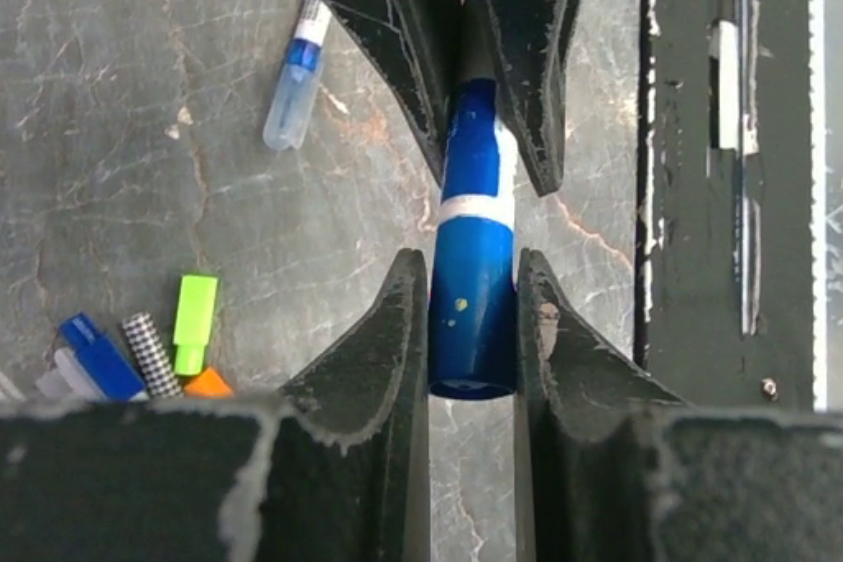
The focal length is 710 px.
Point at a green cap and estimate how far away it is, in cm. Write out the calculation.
Position in the image: (196, 283)
Edges: (186, 376), (200, 275)
Span in the image = √((200 - 186)² + (376 - 275)²) = 102 px
Actual span ≈ 3.6 cm
Distance = focal length · actual span / span in the image = 710 · 3.6 / 102 = 25.1 cm
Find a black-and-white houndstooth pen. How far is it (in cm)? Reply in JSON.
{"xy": [143, 339], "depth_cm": 24.7}
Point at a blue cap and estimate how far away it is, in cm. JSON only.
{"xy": [104, 363], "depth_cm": 23.8}
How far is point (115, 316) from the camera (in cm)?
25.0
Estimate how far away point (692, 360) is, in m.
0.358
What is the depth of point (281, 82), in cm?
27.4
